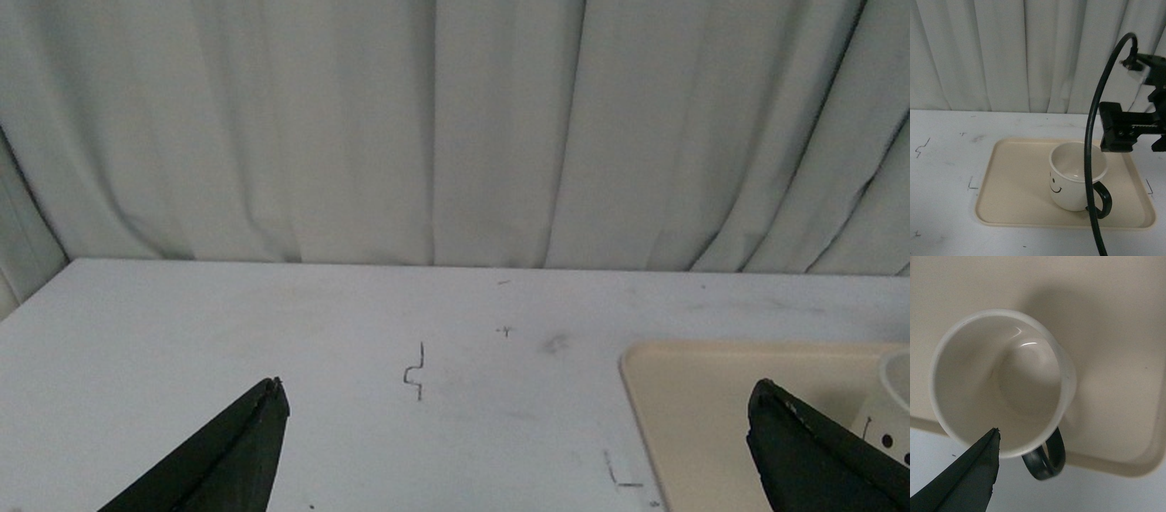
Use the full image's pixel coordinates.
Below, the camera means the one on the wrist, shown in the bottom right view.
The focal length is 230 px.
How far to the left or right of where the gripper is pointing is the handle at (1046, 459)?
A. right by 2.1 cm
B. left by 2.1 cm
B.
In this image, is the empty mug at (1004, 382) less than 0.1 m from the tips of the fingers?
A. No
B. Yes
A.
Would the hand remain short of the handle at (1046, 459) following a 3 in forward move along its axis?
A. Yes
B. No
B.
